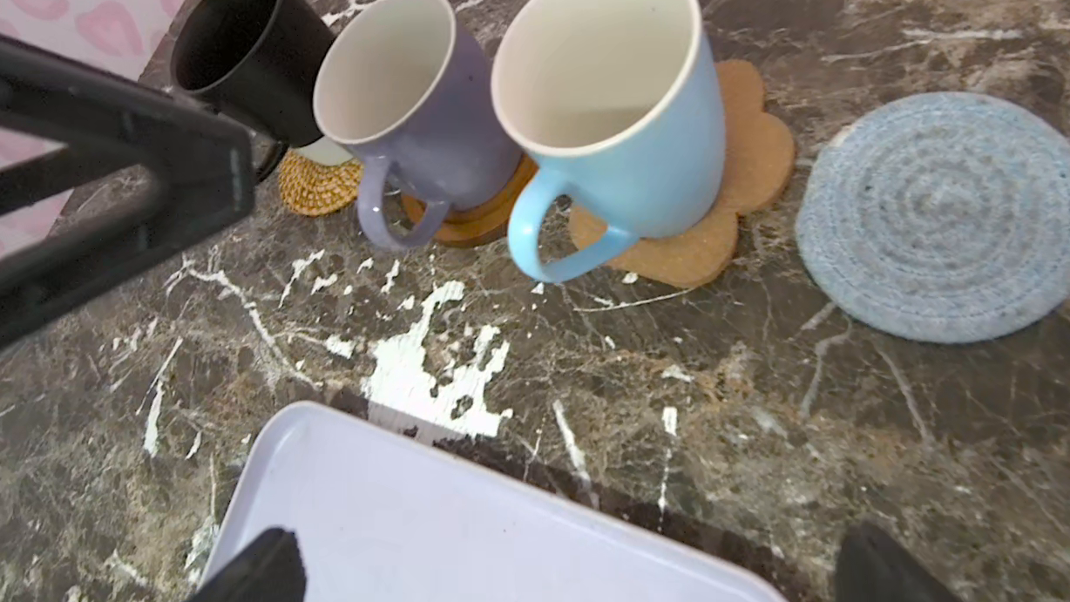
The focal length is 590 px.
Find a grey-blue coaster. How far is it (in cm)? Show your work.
Location: (950, 204)
Edge pixels: (916, 338), (986, 96)
Span in the image = √((986 − 916)² + (338 − 96)²) = 252 px
Real span ≈ 10.6 cm
Distance from the camera = focal length × real span / span in the image = 590 × 10.6 / 252 = 24.8 cm
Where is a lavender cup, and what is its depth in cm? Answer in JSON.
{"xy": [375, 80], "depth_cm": 33.1}
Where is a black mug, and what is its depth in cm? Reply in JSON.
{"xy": [235, 73], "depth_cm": 32.6}
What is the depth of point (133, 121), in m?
0.09
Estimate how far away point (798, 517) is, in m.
0.23
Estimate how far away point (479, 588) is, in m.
0.27
